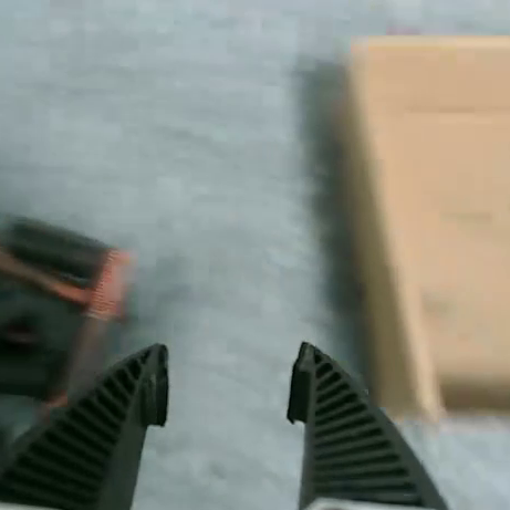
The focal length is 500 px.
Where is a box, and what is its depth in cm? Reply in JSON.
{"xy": [446, 113], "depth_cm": 24.1}
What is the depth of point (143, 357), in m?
0.118
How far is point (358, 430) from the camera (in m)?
0.093
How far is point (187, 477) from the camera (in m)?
0.185
